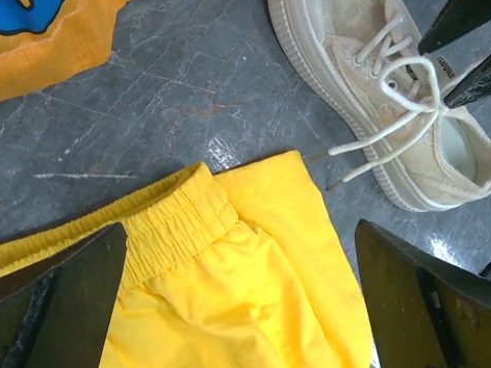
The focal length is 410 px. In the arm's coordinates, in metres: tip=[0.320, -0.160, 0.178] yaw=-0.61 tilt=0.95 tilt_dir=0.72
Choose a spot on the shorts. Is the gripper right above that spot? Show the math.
Shorts: at (239, 329)
Spot straight below the gripper: (182, 213)
Gap right in the picture: about 0.044 m
Gap up in the picture: about -0.086 m
Picture right, in the arm's axes = (cos(yaw), sin(yaw)) = (cos(-0.61), sin(-0.61)) = (0.820, -0.573)
Picture up, in the arm's axes = (-sin(yaw), cos(yaw)) = (0.573, 0.820)
Move = gap right * picture right + gap up * picture up = 0.044 * (0.820, -0.573) + (-0.086) * (0.573, 0.820) = (-0.013, -0.096) m
Target = tip + move = (0.320, -0.160) + (-0.013, -0.096) = (0.307, -0.256) m
Length of the move = sqrt((-0.013)^2 + (-0.096)^2) = 0.097 m
Lined up (within 0.02 m)? 0.097 >= 0.02, so no
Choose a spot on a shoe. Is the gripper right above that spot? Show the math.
Shoe: at (347, 33)
Spot straight below the gripper: (182, 213)
Gap right in the picture: about 0.133 m
Gap up in the picture: about 0.138 m
Picture right, in the arm's axes = (cos(yaw), sin(yaw)) = (cos(-0.61), sin(-0.61)) = (0.820, -0.573)
Picture up, in the arm's axes = (-sin(yaw), cos(yaw)) = (0.573, 0.820)
Move = gap right * picture right + gap up * picture up = 0.133 * (0.820, -0.573) + 0.138 * (0.573, 0.820) = (0.188, 0.037) m
Target = tip + move = (0.320, -0.160) + (0.188, 0.037) = (0.508, -0.123) m
Length of the move = sqrt(0.188^2 + 0.037^2) = 0.192 m
Lined up (within 0.02 m)? 0.192 >= 0.02, so no
